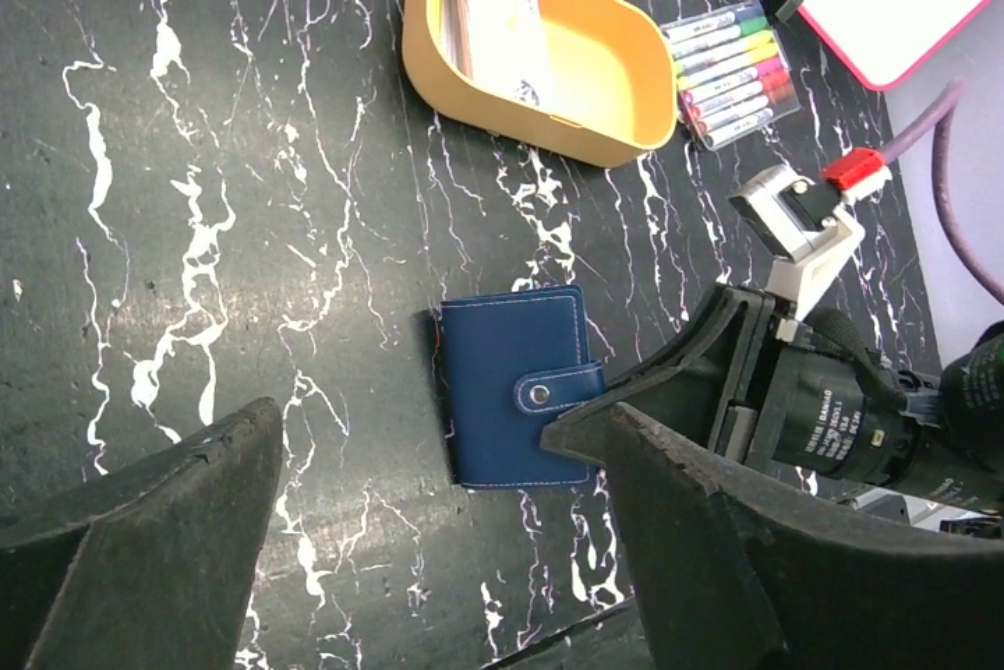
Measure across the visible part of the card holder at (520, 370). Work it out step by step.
Physical size ~ 10.4 cm
Edges: (516, 291), (533, 486)
Size in pixels = sqrt((533 - 516)**2 + (486 - 291)**2) = 196 px
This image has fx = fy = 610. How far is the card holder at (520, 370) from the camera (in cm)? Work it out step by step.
Distance from the camera = focal length * physical size / size in pixels = 610 * 10.4 / 196 = 32.4 cm
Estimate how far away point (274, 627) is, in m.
0.28
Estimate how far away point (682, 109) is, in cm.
46.7
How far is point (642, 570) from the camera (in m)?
0.12
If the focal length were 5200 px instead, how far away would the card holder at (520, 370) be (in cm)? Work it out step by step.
Distance from the camera = focal length * physical size / size in pixels = 5200 * 10.4 / 196 = 275.9 cm
